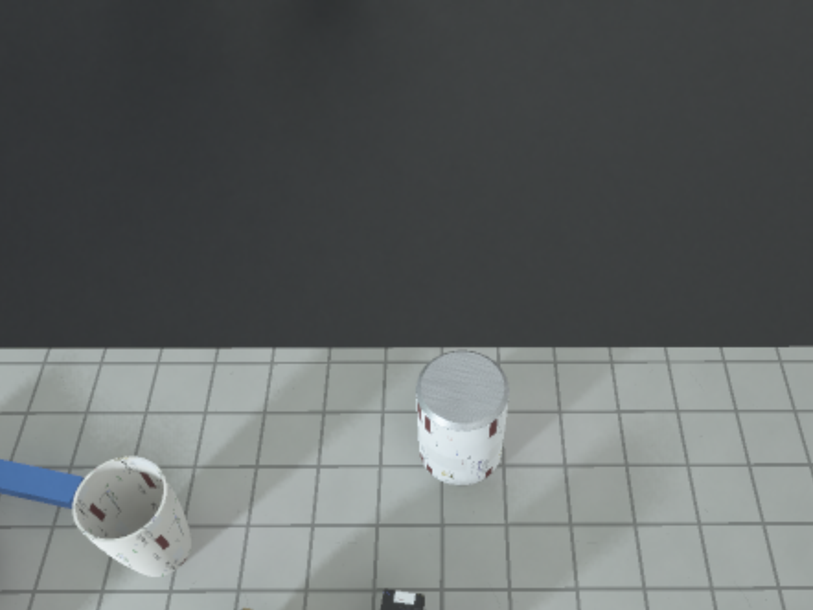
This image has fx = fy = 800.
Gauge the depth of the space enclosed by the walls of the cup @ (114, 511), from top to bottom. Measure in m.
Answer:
0.101 m
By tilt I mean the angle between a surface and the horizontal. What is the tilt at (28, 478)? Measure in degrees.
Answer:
0°
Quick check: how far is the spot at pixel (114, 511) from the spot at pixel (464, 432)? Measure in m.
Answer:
0.285 m
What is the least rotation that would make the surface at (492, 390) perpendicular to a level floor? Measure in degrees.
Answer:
90°
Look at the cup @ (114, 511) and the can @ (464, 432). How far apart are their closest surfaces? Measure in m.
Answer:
0.196 m
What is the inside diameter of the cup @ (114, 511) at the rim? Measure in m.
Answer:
0.062 m
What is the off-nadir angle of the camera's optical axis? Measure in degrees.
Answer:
37°
